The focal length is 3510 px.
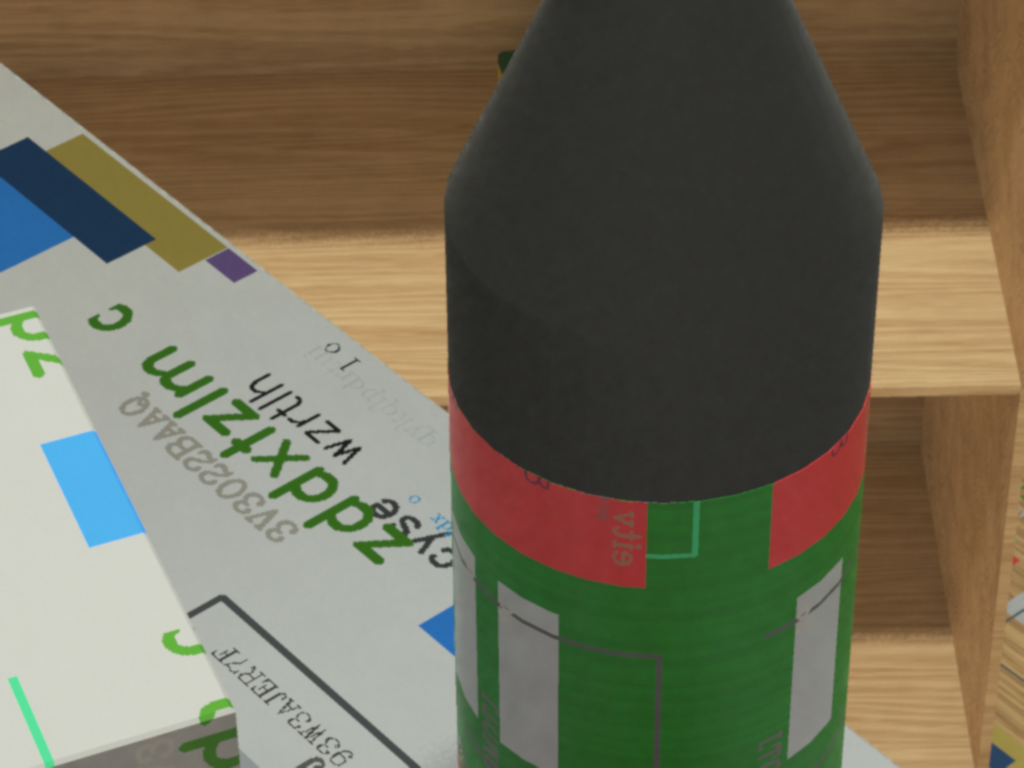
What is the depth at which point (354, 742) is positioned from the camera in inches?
30.18

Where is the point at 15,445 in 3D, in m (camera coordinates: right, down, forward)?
(-0.102, 0.013, 0.719)

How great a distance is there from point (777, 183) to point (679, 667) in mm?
99

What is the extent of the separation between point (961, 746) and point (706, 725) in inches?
52.38

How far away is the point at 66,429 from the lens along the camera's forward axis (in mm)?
722

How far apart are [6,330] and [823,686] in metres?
0.201

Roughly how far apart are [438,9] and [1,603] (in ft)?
4.150

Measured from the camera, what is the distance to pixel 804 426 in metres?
0.602

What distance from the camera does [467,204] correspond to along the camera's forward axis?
1.957 ft

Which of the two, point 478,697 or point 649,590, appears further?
point 478,697

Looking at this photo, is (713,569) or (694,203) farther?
(713,569)

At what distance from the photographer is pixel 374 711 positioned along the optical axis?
2.538 ft

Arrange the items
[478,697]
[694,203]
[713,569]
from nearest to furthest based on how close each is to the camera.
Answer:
1. [694,203]
2. [713,569]
3. [478,697]

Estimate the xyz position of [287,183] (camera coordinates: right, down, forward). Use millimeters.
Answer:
(-120, -107, 1871)

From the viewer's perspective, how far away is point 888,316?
1.782 m

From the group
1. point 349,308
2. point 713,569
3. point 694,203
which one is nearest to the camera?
point 694,203

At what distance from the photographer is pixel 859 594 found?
2038 millimetres

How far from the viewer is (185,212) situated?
91.1cm

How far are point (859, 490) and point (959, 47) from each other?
132.7 centimetres

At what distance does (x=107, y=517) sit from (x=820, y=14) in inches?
50.16

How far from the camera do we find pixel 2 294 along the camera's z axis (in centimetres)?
88.6

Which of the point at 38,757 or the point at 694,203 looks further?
the point at 38,757

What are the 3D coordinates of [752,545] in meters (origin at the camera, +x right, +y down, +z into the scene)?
(0.042, 0.028, 0.613)
